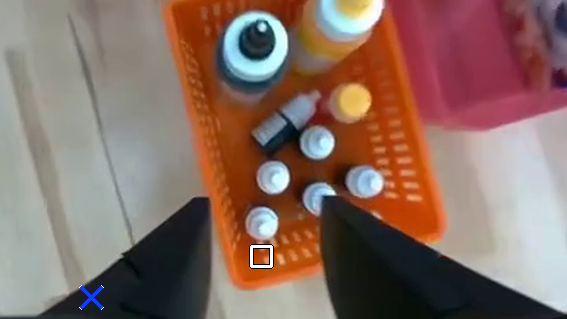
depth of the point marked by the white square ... 10 inches
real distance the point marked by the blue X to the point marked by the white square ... 8 inches
